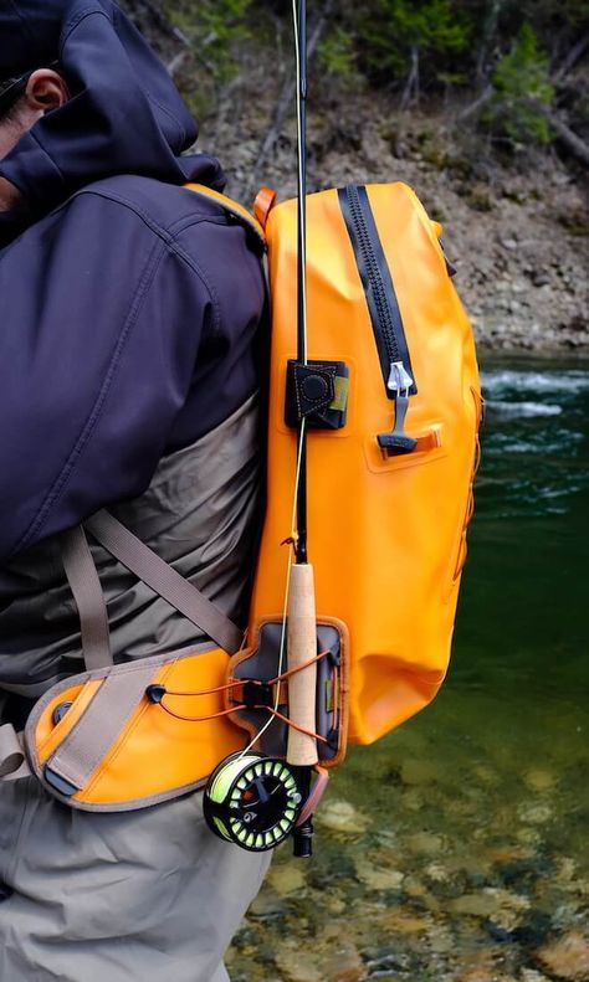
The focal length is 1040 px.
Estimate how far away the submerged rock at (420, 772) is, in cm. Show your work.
Edge pixels: (400, 772), (436, 772)
True size ≈ 14.9 cm
Apparent size = 436 - 400 = 36 px
Distance = focal length * true size / apparent size = 1040 * 14.9 / 36 = 430.4 cm
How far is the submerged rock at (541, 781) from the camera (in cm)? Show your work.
Edge pixels: (523, 780), (558, 780)
True size ≈ 14.1 cm
Apparent size = 558 - 523 = 35 px
Distance = focal length * true size / apparent size = 1040 * 14.1 / 35 = 419.0 cm
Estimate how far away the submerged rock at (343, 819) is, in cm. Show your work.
Edge pixels: (321, 808), (368, 824)
True size ≈ 18.5 cm
Apparent size = sqrt((368 - 321)^2 + (824 - 808)^2) = 50 px
Distance = focal length * true size / apparent size = 1040 * 18.5 / 50 = 384.8 cm
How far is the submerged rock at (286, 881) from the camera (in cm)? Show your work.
Edge pixels: (266, 880), (305, 880)
True size ≈ 13.4 cm
Apparent size = 305 - 266 = 39 px
Distance = focal length * true size / apparent size = 1040 * 13.4 / 39 = 357.3 cm
